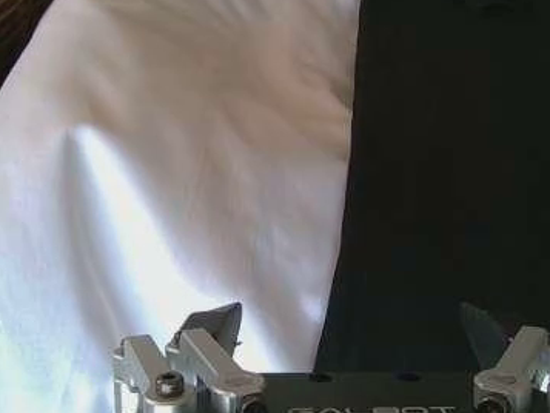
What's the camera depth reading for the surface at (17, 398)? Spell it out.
twenty-one centimetres
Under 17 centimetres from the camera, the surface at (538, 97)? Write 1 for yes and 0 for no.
0
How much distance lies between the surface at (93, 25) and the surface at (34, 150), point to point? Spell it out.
eight centimetres
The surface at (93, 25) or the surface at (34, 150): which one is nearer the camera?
the surface at (34, 150)
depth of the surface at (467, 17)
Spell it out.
forty-four centimetres
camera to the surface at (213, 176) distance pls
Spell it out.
twenty-six centimetres
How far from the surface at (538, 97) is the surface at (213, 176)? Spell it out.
twenty-five centimetres
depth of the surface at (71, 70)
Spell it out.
twenty-seven centimetres
